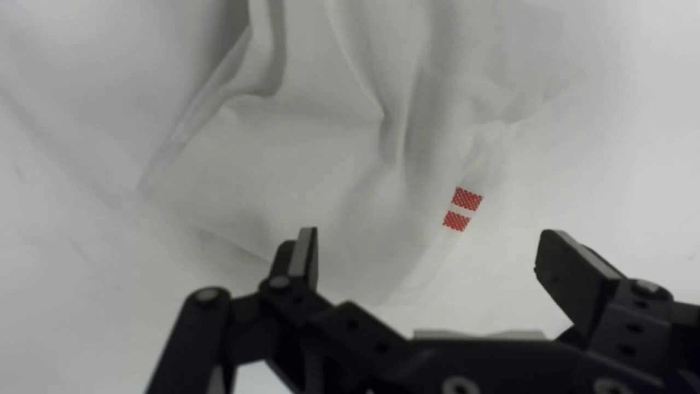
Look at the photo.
Operator: Tell me the distance between the camera and the towel near x=322, y=153. Answer in cm. No need to be exact. Answer in JSON.
Robot: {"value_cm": 21}
Operator: Tell me the distance between the camera and point x=138, y=90. Answer in cm. No need to be exact. Answer in JSON.
Robot: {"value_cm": 18}
Operator: Tell me the distance between the camera and point x=426, y=361. Answer in cm. No need to be exact. Answer in JSON.
Robot: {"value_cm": 8}
Operator: Tell me the distance between the camera and point x=314, y=327. Answer in cm. No need to be exact. Answer in JSON.
Robot: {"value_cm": 9}
Operator: Tell me the distance between the camera and point x=257, y=139. Answer in cm. No need to be exact. Answer in JSON.
Robot: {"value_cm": 20}
